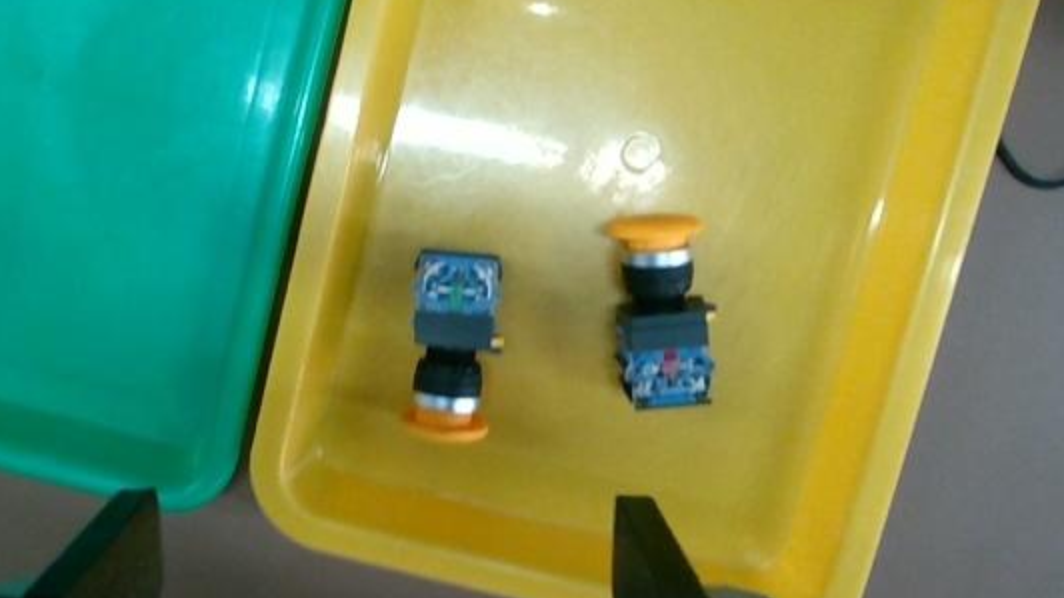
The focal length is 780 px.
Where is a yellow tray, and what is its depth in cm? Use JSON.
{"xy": [633, 1], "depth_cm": 33.6}
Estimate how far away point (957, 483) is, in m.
0.349
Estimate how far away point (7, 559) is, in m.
0.359
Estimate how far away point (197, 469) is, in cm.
34.1
